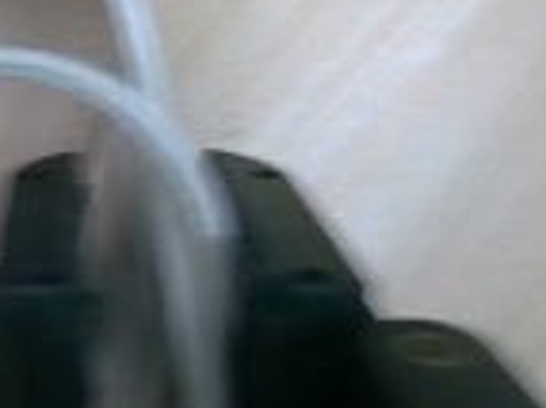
Question: Between the point at (x=173, y=28) and the point at (x=82, y=280), what's closest to the camera?
Answer: point at (x=82, y=280)

Question: I'm checking: the point at (x=5, y=383) further than 4 cm from the camera? Write 1 for yes and 0 for no.
Answer: 1

Question: Looking at this photo, is the point at (x=55, y=154) or the point at (x=471, y=318) farther from where the picture was taken?
Answer: point at (x=471, y=318)

Question: Find the depth of the point at (x=223, y=204). (Unit: cm) Leave out the unit.
Answer: 10.3

Question: Is the point at (x=150, y=223) out past 7 cm from the camera? Write 1 for yes and 0 for no.
Answer: 1

Question: need distance the point at (x=150, y=223) to the point at (x=471, y=318)
(Unit: cm) Leave out the unit.
Answer: 6.3

